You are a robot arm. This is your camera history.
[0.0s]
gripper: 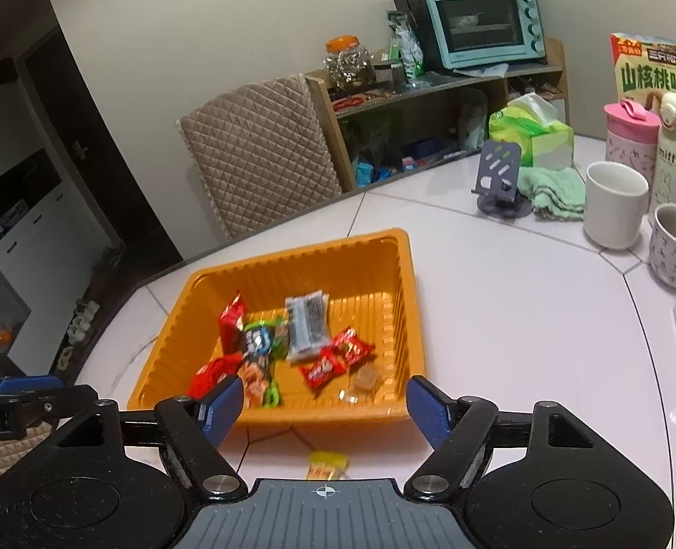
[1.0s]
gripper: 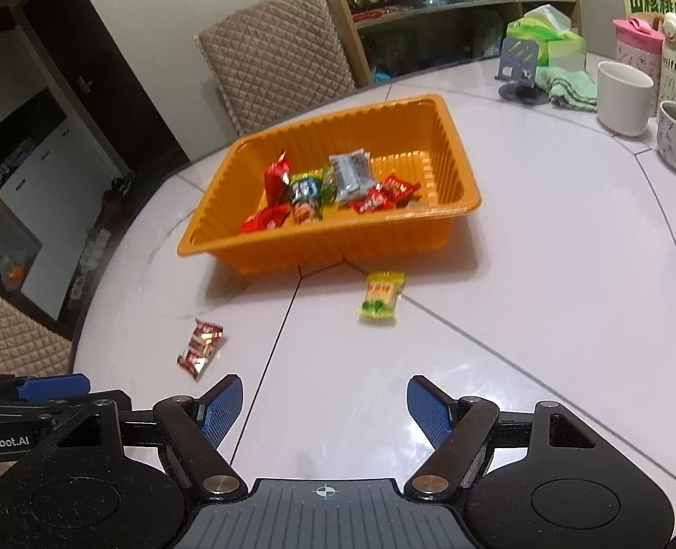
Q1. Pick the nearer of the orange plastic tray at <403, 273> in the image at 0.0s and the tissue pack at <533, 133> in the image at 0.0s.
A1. The orange plastic tray.

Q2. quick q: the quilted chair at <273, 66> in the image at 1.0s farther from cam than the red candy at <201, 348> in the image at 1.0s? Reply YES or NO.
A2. YES.

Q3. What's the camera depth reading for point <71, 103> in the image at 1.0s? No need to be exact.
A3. 2.12 m.

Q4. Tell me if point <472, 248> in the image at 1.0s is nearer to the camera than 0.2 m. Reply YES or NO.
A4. NO.

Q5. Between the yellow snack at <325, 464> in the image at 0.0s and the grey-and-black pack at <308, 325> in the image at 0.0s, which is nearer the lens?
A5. The yellow snack.

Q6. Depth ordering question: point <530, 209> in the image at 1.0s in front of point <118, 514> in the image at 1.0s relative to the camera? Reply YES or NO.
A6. NO.

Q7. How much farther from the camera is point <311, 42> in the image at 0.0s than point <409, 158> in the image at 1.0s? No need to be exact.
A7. 0.69 m.

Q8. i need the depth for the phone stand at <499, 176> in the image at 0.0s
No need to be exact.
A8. 0.43 m.

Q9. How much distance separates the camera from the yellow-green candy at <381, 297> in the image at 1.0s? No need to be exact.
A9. 0.29 m.

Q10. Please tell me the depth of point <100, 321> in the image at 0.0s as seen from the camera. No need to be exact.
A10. 2.03 m.

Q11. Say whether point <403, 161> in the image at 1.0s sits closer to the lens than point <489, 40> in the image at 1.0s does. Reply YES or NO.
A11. YES.

